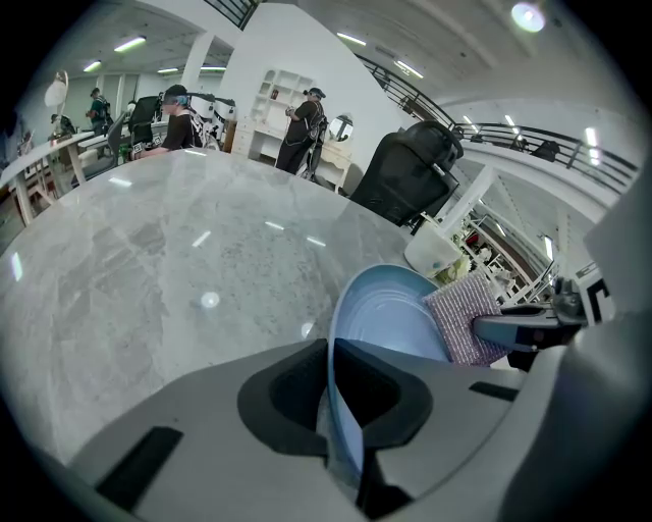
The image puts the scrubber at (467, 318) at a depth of 15.9 centimetres.
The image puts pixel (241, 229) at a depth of 16.7 centimetres.
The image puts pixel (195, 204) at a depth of 15.9 centimetres.
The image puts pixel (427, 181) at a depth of 60.9 centimetres.
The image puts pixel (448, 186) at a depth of 62.7 centimetres.
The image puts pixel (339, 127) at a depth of 242.9 centimetres.
